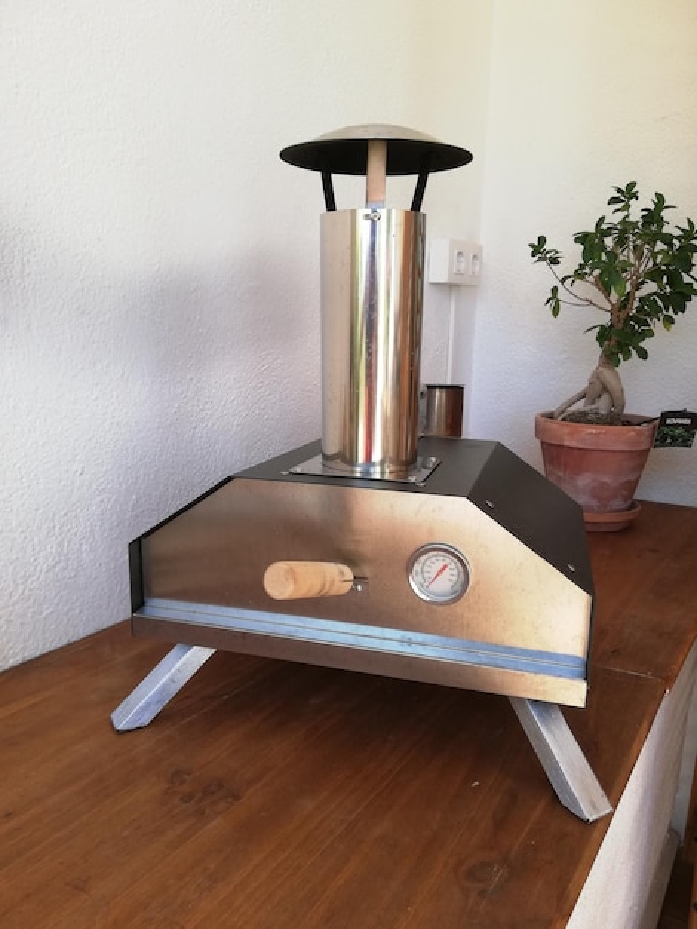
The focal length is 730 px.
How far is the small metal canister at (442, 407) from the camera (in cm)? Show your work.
Edge pixels: (442, 384), (442, 437)
True size ≈ 5.9 cm
Apparent size = 437 − 384 = 53 px
Depth = focal length × true size ÷ apparent size = 730 × 5.9 ÷ 53 = 81.3 cm
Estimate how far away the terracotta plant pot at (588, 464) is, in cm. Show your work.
Edge pixels: (534, 428), (656, 428)
True size ≈ 19.6 cm
Apparent size = 656 − 534 = 122 px
Depth = focal length × true size ÷ apparent size = 730 × 19.6 ÷ 122 = 117.3 cm
